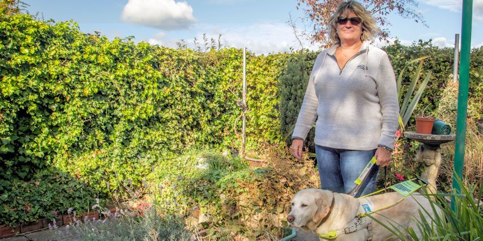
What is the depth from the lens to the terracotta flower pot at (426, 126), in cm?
359.8
